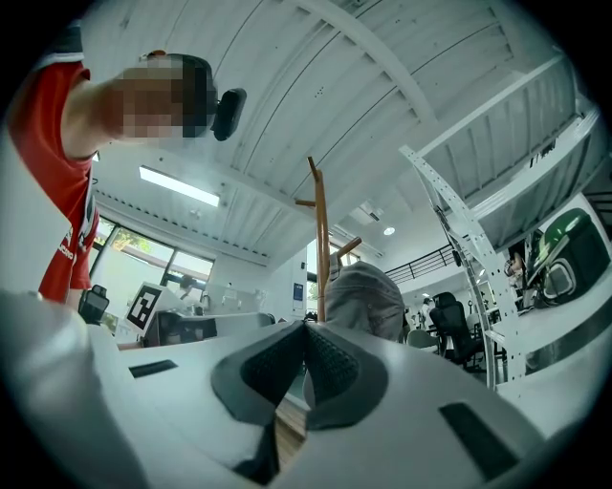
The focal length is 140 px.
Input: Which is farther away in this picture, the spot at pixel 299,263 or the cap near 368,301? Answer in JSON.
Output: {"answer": "spot at pixel 299,263"}
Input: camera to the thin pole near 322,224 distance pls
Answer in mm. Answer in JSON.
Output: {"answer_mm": 384}
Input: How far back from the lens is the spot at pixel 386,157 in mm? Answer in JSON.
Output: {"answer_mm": 1322}
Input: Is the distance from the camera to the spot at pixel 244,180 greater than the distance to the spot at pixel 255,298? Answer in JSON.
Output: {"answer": false}
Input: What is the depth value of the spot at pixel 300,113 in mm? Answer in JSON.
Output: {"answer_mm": 1121}
